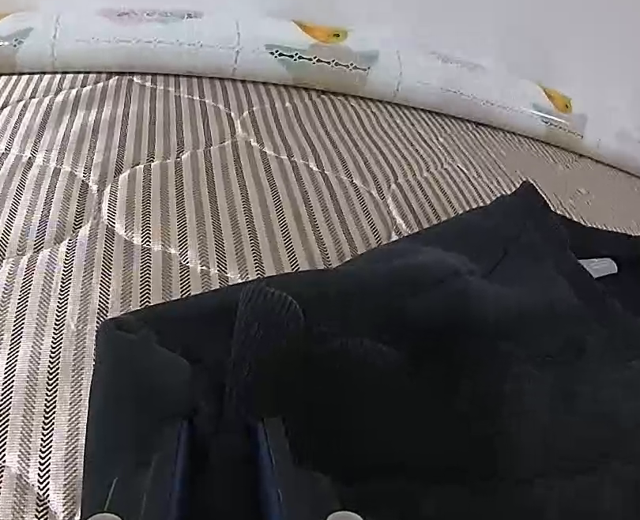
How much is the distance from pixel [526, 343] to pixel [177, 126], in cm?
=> Just about 21.8 cm.
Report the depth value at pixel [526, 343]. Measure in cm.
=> Roughly 20.8 cm.
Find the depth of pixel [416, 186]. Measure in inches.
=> Looks like 11.5 in.
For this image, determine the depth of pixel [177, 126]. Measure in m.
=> Close to 0.269 m.
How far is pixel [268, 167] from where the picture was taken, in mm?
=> Around 260 mm.
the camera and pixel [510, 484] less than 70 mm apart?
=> Nope
